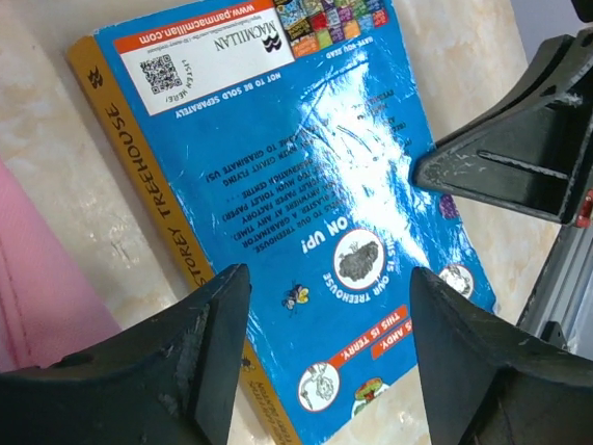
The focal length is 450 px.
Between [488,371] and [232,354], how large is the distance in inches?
2.91

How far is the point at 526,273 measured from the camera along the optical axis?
1.459 ft

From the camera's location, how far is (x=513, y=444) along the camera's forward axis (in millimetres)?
62

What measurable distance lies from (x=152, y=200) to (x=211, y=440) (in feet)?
0.340

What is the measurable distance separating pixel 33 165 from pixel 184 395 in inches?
4.57

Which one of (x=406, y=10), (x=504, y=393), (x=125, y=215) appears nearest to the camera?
(x=504, y=393)

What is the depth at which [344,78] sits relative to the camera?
0.203 m

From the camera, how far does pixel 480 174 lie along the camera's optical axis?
0.751 ft

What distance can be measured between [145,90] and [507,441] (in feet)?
0.498

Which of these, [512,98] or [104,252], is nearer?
[104,252]

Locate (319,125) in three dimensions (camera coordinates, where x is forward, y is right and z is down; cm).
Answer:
(19.8, 1.0, -4.3)

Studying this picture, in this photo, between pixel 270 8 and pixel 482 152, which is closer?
pixel 270 8

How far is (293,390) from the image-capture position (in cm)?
19.8

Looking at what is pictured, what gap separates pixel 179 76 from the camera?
6.61 inches

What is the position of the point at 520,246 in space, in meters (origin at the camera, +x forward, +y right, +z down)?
(0.437, 0.226, 0.024)

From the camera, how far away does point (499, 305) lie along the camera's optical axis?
399 mm

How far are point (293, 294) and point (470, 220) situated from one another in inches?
9.13

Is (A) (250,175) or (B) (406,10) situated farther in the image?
(B) (406,10)

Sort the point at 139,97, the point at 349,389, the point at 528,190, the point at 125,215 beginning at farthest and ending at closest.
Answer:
the point at 528,190 → the point at 349,389 → the point at 125,215 → the point at 139,97

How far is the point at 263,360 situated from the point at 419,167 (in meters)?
0.119

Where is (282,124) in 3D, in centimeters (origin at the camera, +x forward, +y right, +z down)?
(19.0, -0.5, -4.1)

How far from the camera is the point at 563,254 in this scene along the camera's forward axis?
0.522 metres

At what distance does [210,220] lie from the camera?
0.578 ft
